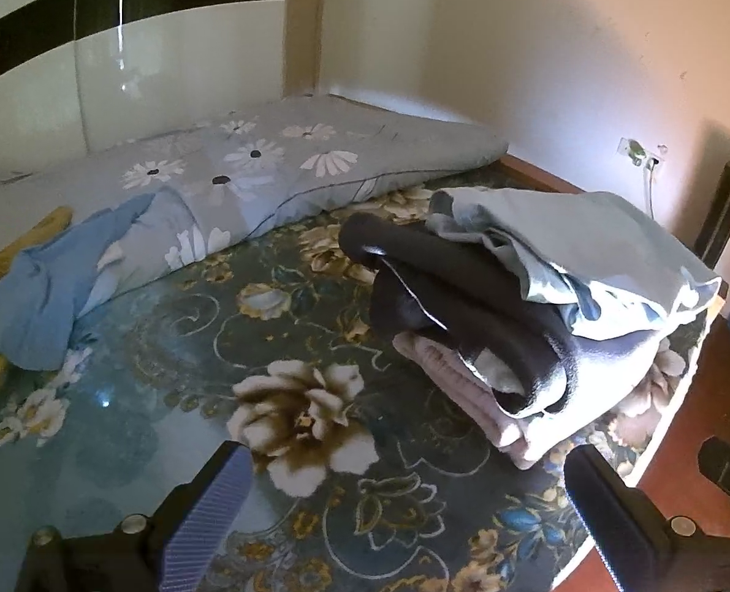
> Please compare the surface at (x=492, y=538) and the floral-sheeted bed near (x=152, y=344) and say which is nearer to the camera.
the surface at (x=492, y=538)
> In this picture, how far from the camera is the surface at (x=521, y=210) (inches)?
10.4 in
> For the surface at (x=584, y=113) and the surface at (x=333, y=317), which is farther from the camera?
the surface at (x=584, y=113)
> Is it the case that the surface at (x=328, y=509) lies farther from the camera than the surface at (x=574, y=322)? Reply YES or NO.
YES
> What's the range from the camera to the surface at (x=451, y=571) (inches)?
10.2 in
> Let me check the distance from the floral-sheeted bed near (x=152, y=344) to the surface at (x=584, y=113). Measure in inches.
80.6 in
